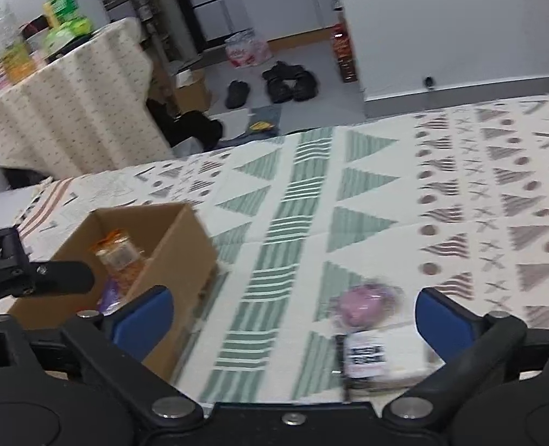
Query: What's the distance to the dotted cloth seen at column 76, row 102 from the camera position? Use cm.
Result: 89.5
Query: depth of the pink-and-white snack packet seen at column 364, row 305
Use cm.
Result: 33.2
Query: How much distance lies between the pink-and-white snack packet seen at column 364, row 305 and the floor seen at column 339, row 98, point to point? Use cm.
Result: 156.7
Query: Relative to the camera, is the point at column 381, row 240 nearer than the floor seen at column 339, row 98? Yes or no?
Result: yes
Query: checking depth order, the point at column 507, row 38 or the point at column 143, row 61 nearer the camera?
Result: point at column 143, row 61
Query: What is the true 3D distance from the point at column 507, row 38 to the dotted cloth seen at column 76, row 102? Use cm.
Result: 143.6
